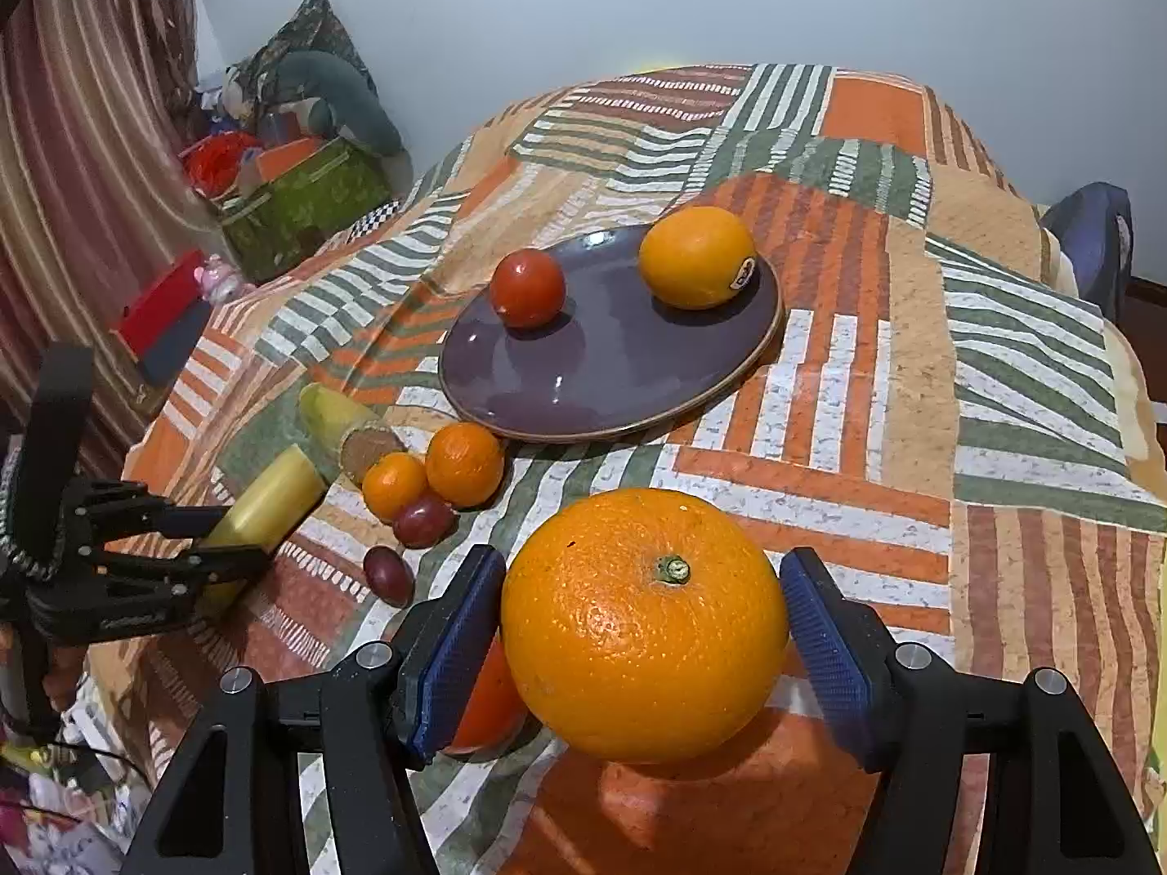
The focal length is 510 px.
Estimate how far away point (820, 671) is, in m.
0.08
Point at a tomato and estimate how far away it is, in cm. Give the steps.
Pixel: (529, 290)
Endpoints: (492, 306), (561, 271)
Size in pixels = √((561 − 492)² + (306 − 271)²) = 77 px
True size ≈ 4.4 cm
Distance from the camera = focal length × true size / size in pixels = 510 × 4.4 / 77 = 29.1 cm
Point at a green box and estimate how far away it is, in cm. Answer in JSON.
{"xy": [292, 212], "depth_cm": 110.1}
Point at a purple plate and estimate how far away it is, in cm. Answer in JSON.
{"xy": [619, 364], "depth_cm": 25.6}
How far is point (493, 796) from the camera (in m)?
0.12
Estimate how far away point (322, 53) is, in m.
0.97
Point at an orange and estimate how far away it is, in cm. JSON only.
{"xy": [642, 611], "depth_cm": 8.8}
